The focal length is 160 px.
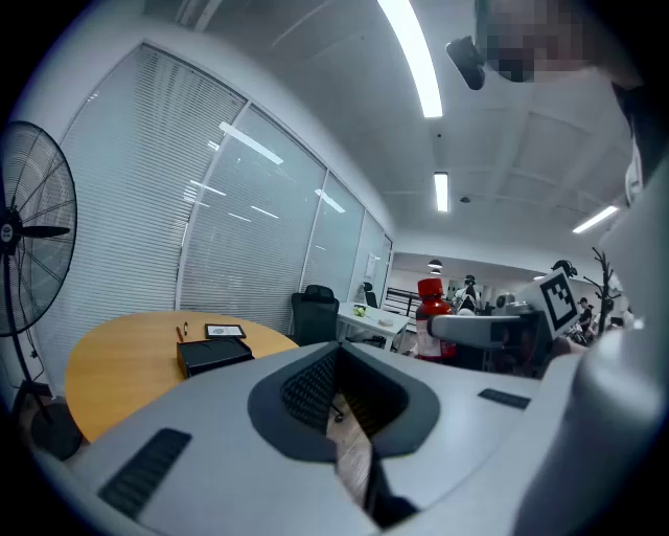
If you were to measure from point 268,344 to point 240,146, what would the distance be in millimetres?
1392

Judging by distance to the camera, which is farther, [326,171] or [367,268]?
[367,268]

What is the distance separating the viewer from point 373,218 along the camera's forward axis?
117.31 inches

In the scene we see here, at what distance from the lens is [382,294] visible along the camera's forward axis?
410.7 centimetres

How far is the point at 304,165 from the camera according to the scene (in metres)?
1.46

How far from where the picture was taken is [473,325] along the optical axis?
113 millimetres

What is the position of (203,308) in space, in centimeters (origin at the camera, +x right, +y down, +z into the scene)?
(-95.2, 29.9, 91.6)

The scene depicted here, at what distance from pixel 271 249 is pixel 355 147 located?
7.060ft

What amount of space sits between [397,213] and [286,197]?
11.500ft

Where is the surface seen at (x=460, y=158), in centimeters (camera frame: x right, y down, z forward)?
(210.7, -183.6, 194.5)

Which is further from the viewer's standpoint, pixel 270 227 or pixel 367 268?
pixel 367 268

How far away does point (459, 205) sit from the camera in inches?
120.23

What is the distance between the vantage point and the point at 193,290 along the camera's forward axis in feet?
2.81

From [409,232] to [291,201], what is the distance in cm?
372.3

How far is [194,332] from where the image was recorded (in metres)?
0.59

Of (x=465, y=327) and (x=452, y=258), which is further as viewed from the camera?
(x=452, y=258)

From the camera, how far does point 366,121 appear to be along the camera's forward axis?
1.90 metres
